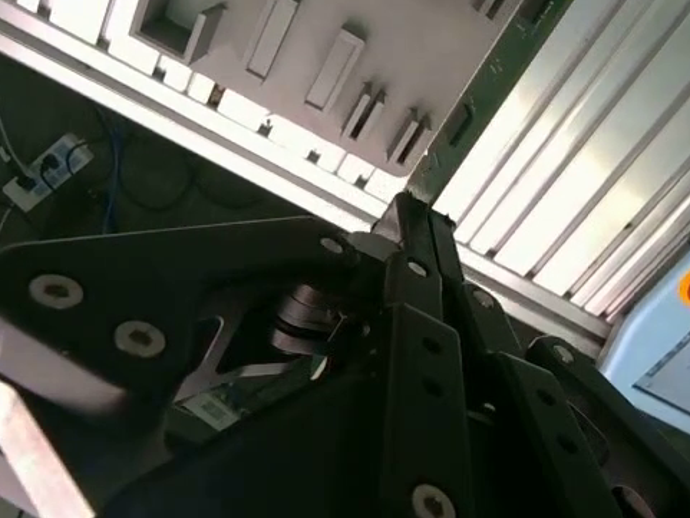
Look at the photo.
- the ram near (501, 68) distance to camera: 16.9 centimetres
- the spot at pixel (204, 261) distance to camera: 9.5 centimetres
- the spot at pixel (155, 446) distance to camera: 7.4 centimetres
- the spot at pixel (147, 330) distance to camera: 7.7 centimetres
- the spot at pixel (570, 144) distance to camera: 40.0 centimetres
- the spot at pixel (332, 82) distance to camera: 37.5 centimetres
